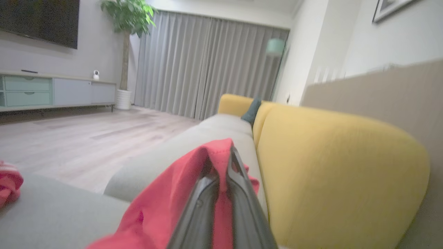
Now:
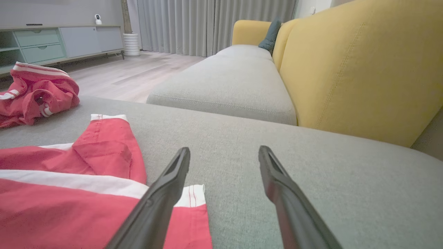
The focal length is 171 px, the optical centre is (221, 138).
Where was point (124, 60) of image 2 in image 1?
[112, 113]
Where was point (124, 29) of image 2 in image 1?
[120, 86]
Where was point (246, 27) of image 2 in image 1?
[231, 100]
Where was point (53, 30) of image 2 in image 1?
[46, 80]
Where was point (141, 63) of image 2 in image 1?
[128, 118]
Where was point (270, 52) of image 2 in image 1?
[251, 125]
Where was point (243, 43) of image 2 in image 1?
[227, 112]
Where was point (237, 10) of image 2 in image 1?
[225, 85]
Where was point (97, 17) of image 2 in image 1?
[96, 73]
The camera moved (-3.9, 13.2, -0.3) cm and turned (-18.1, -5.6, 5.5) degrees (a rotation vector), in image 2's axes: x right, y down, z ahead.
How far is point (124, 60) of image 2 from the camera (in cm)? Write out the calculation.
Match in image 1: (112, 113)
Lens distortion: small
With the camera's turn undone = (112, 113) rotated by (18.1, 5.6, -5.5) degrees = (121, 67)
Parallax in y = 67 − 60 = 7 px, too small to triangulate
Depth by eye ≈ 274.0 cm
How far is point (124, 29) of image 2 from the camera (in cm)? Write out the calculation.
Match in image 1: (120, 86)
Lens distortion: small
With the camera's turn undone = (120, 86) rotated by (18.1, 5.6, -5.5) degrees = (121, 35)
Parallax in y = 35 − 29 = 6 px, too small to triangulate
Depth by eye ≈ 295.1 cm
